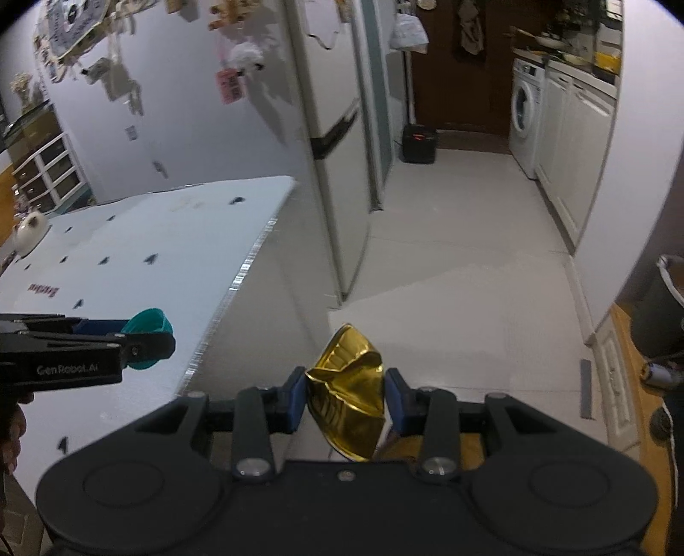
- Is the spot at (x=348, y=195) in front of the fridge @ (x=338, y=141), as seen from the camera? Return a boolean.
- false
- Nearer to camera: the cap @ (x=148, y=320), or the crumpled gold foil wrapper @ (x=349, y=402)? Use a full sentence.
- In the comparison between the cap @ (x=148, y=320) and the crumpled gold foil wrapper @ (x=349, y=402), the closer to the camera is the crumpled gold foil wrapper.
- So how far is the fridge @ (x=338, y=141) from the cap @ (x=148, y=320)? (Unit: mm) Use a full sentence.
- A string stretched from the fridge @ (x=338, y=141) to the cap @ (x=148, y=320) would measure 953 mm.
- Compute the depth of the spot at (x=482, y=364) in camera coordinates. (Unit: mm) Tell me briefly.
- The spot at (x=482, y=364) is at a depth of 1077 mm.
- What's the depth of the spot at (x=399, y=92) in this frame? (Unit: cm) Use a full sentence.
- The camera is separated from the spot at (x=399, y=92) by 208.4 cm.
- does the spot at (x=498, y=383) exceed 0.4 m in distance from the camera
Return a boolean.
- true
